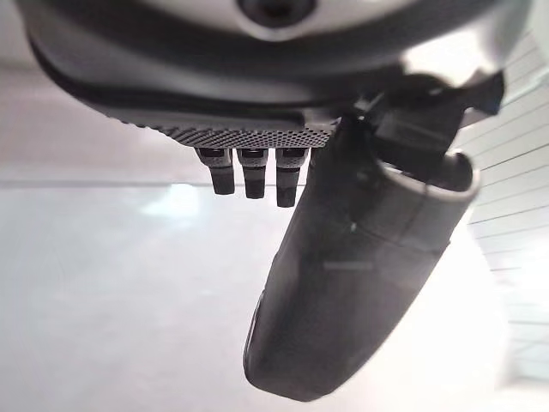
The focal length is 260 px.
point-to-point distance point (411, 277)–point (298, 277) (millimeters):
27
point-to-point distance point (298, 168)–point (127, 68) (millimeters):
110
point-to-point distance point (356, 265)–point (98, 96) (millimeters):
69
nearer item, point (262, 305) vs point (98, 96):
point (98, 96)
